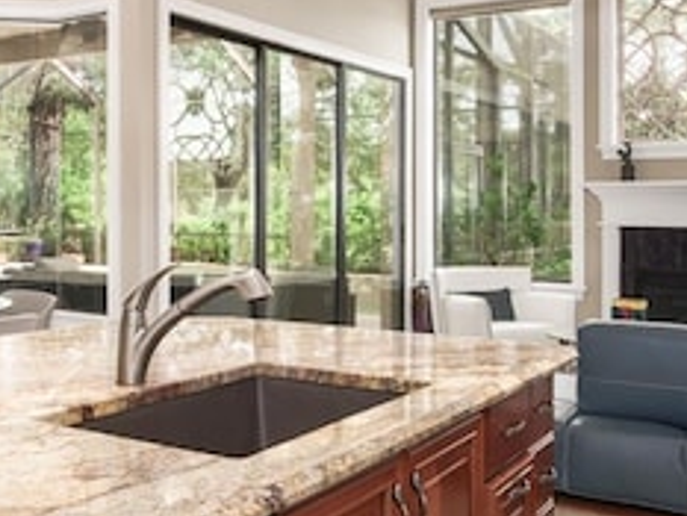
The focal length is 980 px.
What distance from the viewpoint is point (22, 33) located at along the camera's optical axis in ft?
15.7

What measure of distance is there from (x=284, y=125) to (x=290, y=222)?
1.99ft

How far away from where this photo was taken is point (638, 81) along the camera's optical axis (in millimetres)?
7172

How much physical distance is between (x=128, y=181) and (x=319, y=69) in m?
2.08

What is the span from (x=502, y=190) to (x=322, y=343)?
206 inches

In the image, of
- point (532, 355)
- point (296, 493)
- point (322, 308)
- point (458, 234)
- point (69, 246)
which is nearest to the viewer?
point (296, 493)

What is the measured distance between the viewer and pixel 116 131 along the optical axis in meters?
4.78

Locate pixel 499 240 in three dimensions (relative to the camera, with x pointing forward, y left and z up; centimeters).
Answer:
(768, -108, 15)

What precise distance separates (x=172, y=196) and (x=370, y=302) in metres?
2.42

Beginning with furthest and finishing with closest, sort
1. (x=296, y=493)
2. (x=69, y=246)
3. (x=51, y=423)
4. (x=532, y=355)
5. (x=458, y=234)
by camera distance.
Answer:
1. (x=458, y=234)
2. (x=69, y=246)
3. (x=532, y=355)
4. (x=51, y=423)
5. (x=296, y=493)

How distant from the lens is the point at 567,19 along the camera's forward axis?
289 inches

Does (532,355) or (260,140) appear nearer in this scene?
(532,355)

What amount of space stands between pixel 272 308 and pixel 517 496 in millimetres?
3855

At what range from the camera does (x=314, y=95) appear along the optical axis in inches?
253

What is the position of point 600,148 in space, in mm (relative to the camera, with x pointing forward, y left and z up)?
(7195, -1665, 761)

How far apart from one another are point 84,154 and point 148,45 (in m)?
0.66

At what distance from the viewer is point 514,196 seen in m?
7.59

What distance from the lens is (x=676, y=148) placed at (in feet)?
23.0

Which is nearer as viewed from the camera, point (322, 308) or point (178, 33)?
point (178, 33)

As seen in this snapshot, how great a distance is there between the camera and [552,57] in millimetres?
7431

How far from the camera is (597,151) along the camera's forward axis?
7.22 m

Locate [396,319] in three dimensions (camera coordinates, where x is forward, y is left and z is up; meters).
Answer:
(7.65, -0.35, -0.45)
